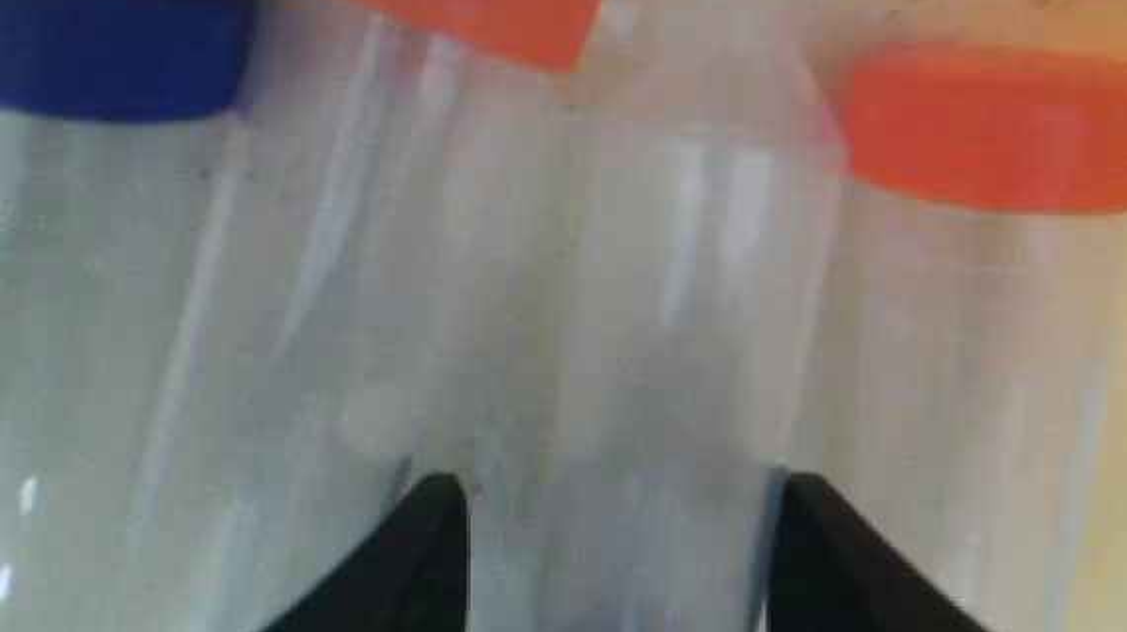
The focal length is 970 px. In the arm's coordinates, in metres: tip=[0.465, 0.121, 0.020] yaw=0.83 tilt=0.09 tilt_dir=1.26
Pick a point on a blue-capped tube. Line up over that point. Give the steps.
Blue-capped tube: pixel (663, 447)
Where the gripper would land: (624, 546)
Offset right in the picture ≈ 0.004 m
Offset up in the picture ≈ 0.015 m
Picture right, in the arm's axes = (cos(yaw), sin(yaw)) = (cos(0.83), sin(0.83)) = (0.675, 0.738)
Picture up, in the arm's axes = (-sin(yaw), cos(yaw)) = (-0.738, 0.675)
Move = offset right · picture right + offset up · picture up = 0.004 · (0.675, 0.738) + 0.015 · (-0.738, 0.675) = (-0.008, 0.013) m
Goal = tip + move = (0.465, 0.121) + (-0.008, 0.013) = (0.457, 0.134) m
Length of the move = √((-0.008)² + 0.013²) = 0.015 m
Lined up before moving (within 0.02 m)? 0.015 < 0.02, so yes
